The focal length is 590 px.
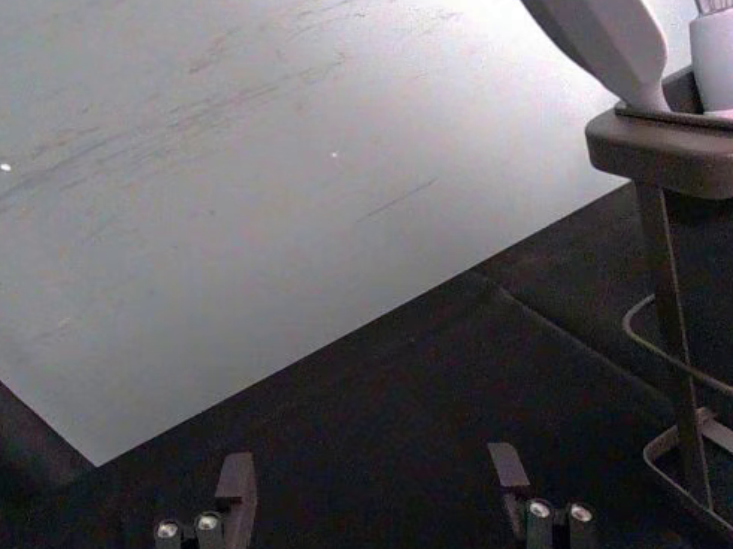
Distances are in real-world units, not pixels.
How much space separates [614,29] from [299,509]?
0.28 meters

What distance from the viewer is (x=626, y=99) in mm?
222

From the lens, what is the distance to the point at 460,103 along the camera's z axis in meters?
0.72

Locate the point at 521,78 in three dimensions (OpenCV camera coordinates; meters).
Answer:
(0.198, -0.250, 0.740)

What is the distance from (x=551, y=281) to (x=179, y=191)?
0.41 m

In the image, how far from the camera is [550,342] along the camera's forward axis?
14.84 inches

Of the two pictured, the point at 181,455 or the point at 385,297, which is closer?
the point at 181,455

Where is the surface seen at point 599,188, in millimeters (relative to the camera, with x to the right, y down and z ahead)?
(334, -124, 847)

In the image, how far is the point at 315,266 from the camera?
28.65 inches

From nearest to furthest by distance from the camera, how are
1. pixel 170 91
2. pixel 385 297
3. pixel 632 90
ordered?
pixel 632 90
pixel 170 91
pixel 385 297

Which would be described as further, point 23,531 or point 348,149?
point 348,149

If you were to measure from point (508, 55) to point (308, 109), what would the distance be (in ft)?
0.87

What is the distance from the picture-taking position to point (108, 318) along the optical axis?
660mm

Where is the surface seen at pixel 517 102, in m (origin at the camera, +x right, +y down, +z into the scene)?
(0.194, -0.222, 0.750)

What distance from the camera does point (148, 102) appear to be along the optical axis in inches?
23.44

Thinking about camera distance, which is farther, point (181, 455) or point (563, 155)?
point (563, 155)

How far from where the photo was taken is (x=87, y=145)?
59.0 centimetres

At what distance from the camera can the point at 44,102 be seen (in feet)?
1.84

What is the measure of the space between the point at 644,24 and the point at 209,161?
51.8cm

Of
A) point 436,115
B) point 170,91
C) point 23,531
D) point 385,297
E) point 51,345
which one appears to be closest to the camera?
point 23,531

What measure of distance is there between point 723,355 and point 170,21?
55.9 cm

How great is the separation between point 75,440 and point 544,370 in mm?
580

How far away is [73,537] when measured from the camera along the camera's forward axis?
0.36 metres
